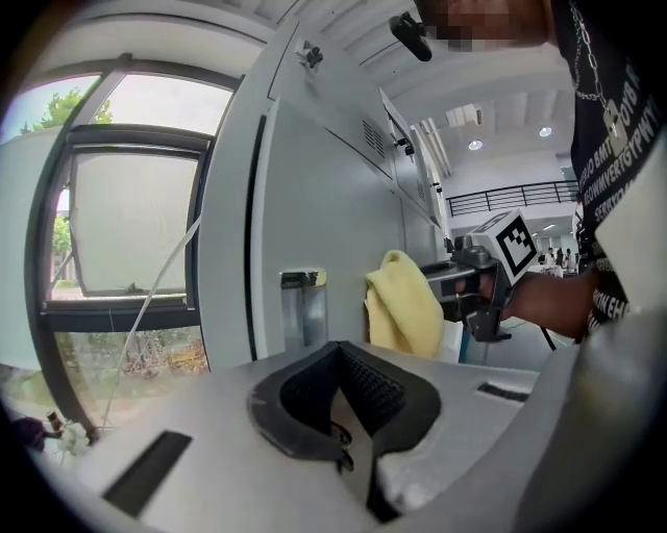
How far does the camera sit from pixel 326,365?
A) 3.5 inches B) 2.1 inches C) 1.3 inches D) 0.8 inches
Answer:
A
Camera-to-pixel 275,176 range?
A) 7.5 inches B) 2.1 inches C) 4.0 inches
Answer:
C
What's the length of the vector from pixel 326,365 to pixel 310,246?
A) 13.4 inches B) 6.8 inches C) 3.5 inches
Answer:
C
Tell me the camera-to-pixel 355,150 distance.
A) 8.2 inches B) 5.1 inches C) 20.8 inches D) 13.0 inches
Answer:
A
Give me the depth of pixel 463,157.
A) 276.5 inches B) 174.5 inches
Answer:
B
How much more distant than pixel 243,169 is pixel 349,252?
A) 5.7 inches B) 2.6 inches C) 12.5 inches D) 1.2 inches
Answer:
B
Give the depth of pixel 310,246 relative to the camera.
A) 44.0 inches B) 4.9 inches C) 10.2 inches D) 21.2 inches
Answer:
B
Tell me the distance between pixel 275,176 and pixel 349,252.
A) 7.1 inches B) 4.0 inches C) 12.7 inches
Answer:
B
